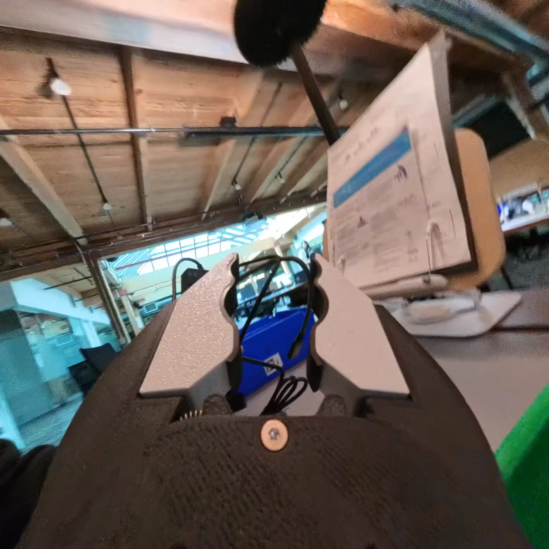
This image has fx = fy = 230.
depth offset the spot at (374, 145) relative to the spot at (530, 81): -3.995 meters
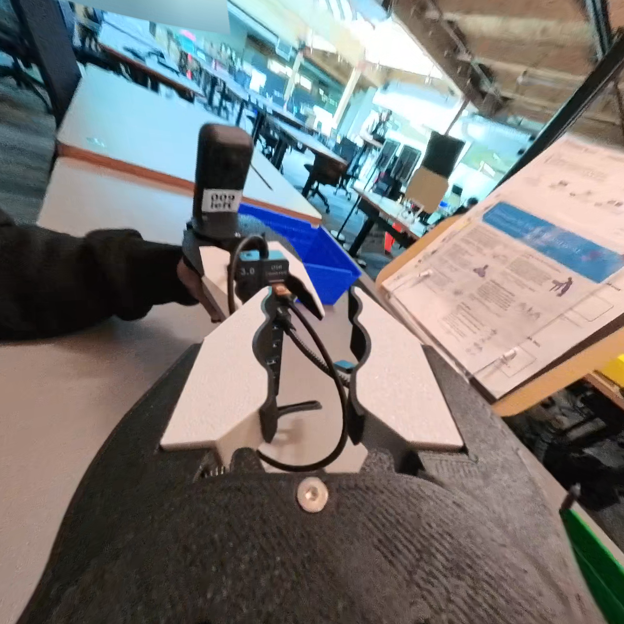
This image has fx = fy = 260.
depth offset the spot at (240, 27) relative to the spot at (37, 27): 3.955 meters
